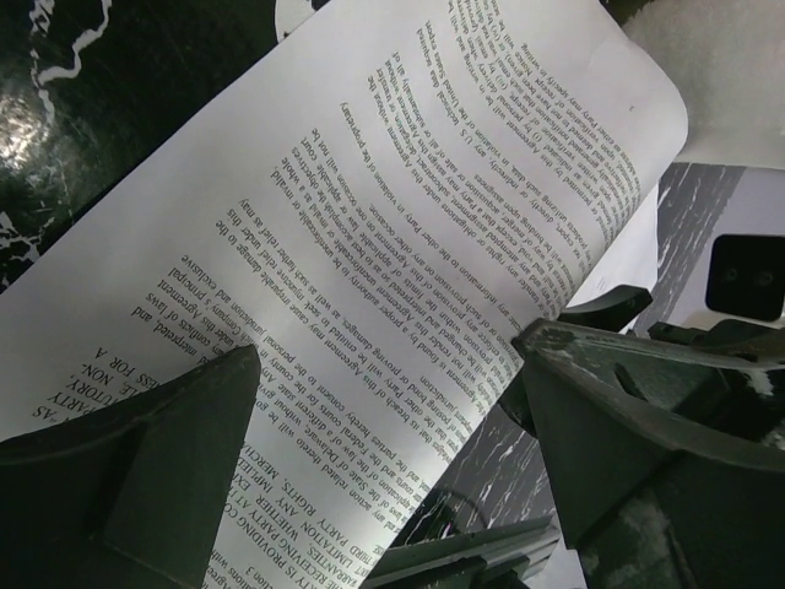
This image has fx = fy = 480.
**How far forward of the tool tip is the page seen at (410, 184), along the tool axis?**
2.1 in forward.

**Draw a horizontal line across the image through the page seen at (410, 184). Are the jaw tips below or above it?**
Below.

